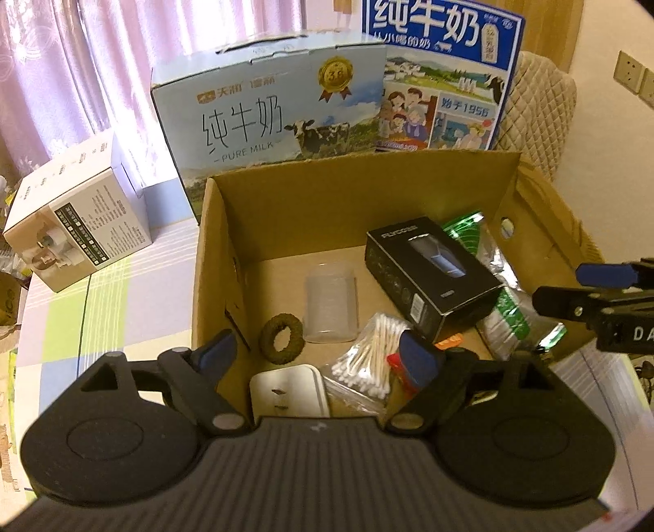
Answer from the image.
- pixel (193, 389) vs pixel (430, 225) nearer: pixel (193, 389)
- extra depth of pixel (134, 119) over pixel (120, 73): 176 mm
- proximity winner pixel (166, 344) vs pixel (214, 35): pixel (166, 344)
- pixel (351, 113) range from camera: 356 mm
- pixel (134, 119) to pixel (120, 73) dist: 223 mm
